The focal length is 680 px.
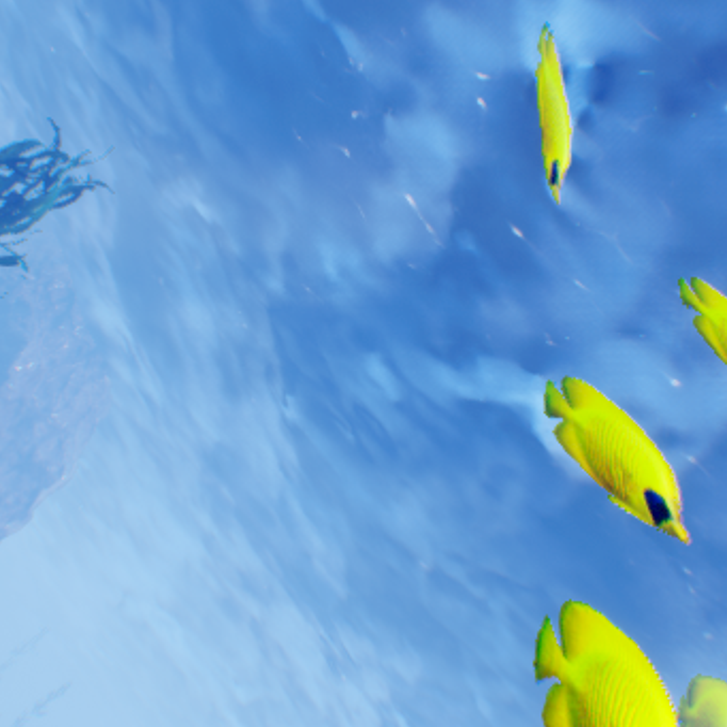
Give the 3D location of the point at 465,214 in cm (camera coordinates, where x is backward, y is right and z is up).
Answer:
(-1104, 165, 247)

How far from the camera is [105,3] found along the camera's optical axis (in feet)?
47.7

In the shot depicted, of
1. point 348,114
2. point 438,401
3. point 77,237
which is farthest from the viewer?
point 77,237

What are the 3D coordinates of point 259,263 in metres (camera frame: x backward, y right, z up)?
(-15.56, -2.44, 2.37)

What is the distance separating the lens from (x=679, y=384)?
10.1 meters

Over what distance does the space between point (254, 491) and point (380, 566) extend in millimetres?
5158

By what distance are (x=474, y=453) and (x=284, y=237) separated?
5.96m

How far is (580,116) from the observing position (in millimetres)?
8989

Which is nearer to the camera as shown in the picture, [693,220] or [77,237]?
[693,220]

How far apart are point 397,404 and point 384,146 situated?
18.5ft

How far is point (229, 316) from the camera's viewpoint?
57.9 ft

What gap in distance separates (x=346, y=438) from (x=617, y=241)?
8.89 m

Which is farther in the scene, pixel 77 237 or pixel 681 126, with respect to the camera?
pixel 77 237

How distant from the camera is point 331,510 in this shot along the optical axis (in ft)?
62.4

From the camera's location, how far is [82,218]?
20697 mm

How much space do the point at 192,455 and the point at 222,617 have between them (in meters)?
10.1

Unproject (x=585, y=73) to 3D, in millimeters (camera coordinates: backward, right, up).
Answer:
(-8658, 2856, 3777)

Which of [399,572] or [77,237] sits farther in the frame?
[77,237]

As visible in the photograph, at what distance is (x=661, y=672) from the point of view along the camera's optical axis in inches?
530

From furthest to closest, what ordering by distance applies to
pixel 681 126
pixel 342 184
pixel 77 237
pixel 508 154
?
1. pixel 77 237
2. pixel 342 184
3. pixel 508 154
4. pixel 681 126

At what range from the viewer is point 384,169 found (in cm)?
1167

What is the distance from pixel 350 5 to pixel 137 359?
51.6ft

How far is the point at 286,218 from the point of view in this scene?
14.1m
